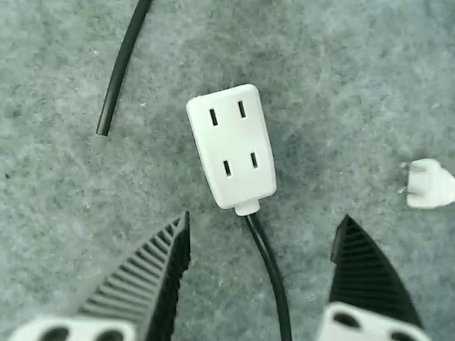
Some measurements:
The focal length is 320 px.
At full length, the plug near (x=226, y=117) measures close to 5.6 centimeters.
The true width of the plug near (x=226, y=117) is 3.0 centimeters.
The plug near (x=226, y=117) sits 13.0 centimeters from the camera.
